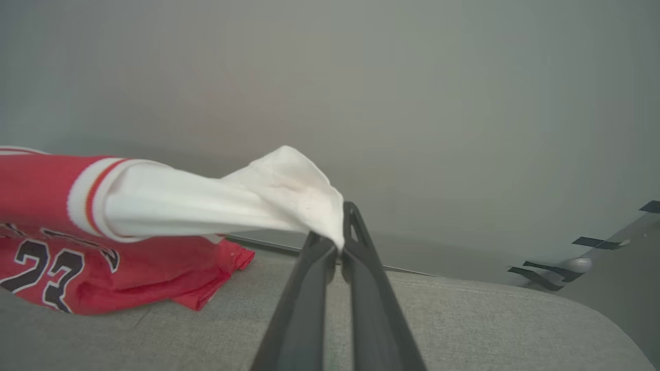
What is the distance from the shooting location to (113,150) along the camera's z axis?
386mm

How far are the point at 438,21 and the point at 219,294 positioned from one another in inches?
11.93

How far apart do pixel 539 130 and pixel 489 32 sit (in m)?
0.122

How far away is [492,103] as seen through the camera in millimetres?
244

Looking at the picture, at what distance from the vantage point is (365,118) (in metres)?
0.278

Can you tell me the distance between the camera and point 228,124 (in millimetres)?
314

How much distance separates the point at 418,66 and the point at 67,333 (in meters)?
0.375

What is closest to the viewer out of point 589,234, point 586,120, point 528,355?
point 528,355

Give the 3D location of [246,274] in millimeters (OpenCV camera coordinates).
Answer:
(-83, 91, 251)

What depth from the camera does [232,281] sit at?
0.244 meters

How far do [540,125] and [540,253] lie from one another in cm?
29.0

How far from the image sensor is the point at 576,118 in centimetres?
24.1

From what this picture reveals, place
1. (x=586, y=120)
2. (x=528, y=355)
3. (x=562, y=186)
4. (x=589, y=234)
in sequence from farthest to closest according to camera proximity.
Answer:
(x=589, y=234) > (x=562, y=186) > (x=586, y=120) > (x=528, y=355)

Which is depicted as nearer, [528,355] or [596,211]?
[528,355]

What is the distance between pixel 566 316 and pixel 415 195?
0.202 meters

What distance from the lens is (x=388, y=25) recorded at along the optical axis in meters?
0.212

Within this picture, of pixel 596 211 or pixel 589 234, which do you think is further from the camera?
pixel 589 234

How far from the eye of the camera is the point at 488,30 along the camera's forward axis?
0.202m

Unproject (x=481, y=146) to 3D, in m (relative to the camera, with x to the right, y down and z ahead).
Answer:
(0.171, -0.042, 0.282)

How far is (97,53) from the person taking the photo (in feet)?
0.867

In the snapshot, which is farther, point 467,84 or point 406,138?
point 406,138

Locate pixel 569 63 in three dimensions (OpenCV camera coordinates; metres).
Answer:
(0.208, -0.105, 0.210)

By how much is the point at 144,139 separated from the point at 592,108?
1.748 ft
